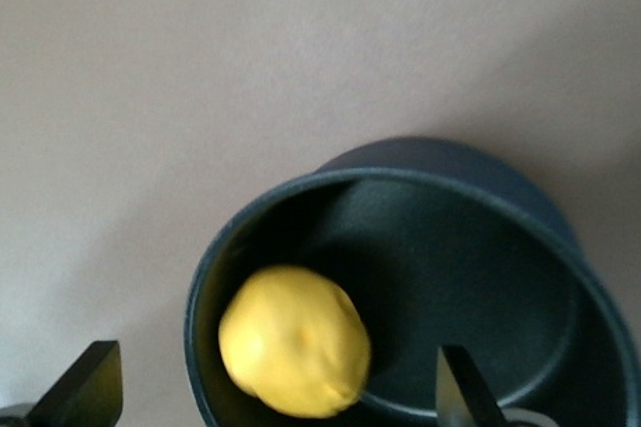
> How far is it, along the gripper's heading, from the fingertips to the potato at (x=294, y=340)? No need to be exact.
6 centimeters
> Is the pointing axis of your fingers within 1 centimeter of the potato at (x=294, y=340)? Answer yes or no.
no
